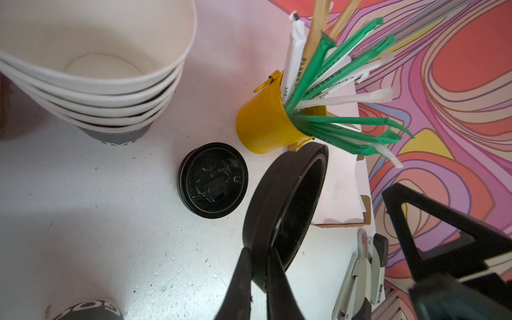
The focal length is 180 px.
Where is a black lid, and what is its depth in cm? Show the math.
Pixel: (212, 174)
Opposite edges: (178, 180), (247, 180)
Apparent size = 247 − 178 = 69 px
Physical size ≈ 9.1 cm
Depth = focal length × physical size / apparent size = 180 × 9.1 / 69 = 23.7 cm
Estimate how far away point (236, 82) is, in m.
0.325
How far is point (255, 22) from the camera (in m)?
0.378
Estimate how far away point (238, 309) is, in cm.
5.9
